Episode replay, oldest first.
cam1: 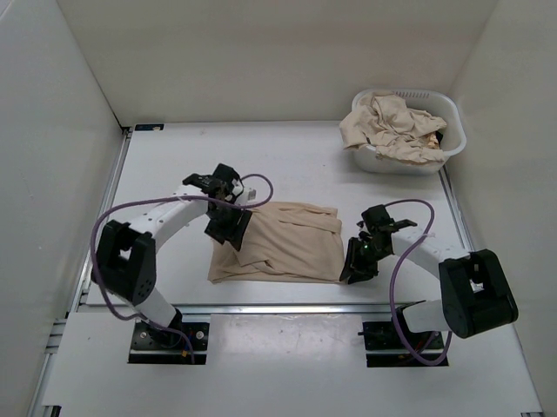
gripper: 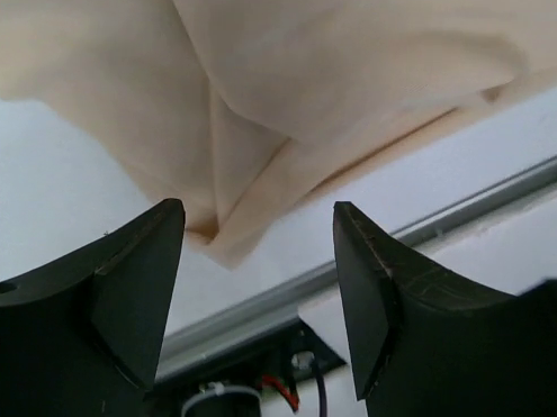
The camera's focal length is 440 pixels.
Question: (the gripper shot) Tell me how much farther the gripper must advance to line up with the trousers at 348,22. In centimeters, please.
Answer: 7.2cm

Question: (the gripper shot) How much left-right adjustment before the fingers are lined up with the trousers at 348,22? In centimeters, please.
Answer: 3.5cm to the right

